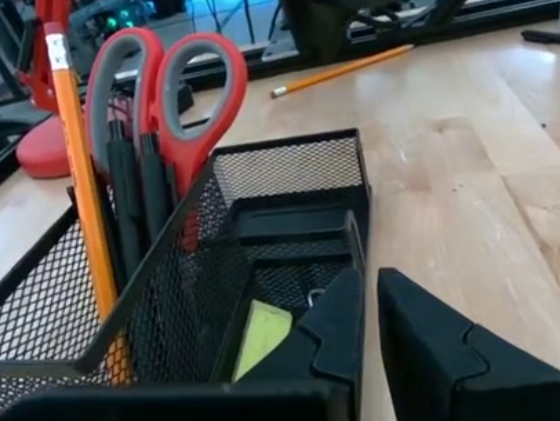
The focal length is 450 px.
Q1. Estimate how much forward motion is left before the fingertips draw level with the pencil at pixel (342, 69). Report lengths in cm.
A1. 44.9 cm.

